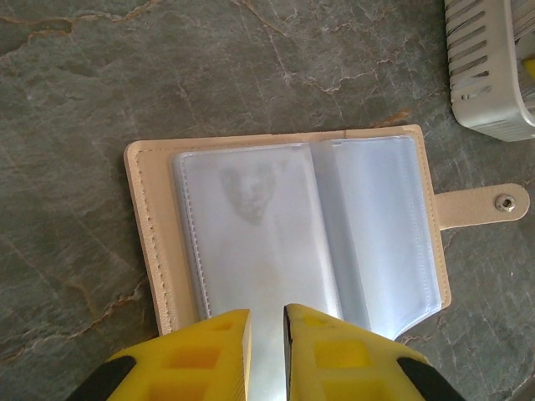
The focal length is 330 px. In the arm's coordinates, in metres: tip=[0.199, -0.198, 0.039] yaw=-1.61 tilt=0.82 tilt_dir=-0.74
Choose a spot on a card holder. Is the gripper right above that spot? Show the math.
Card holder: pixel (284, 235)
Where the gripper would land: (220, 307)
Offset right in the picture ≈ 0.021 m
Offset up in the picture ≈ 0.026 m
Picture right, in the arm's axes = (cos(yaw), sin(yaw)) = (cos(-1.61), sin(-1.61)) = (-0.039, -0.999)
Picture up, in the arm's axes = (-sin(yaw), cos(yaw)) = (0.999, -0.039)
Move = offset right × picture right + offset up × picture up = 0.021 × (-0.039, -0.999) + 0.026 × (0.999, -0.039) = (0.025, -0.022) m
Goal = tip + move = (0.199, -0.198) + (0.025, -0.022) = (0.224, -0.220) m
Distance to move = √(0.025² + (-0.022)²) = 0.033 m
Lined up (within 0.02 m)? 0.033 ≥ 0.02, so no
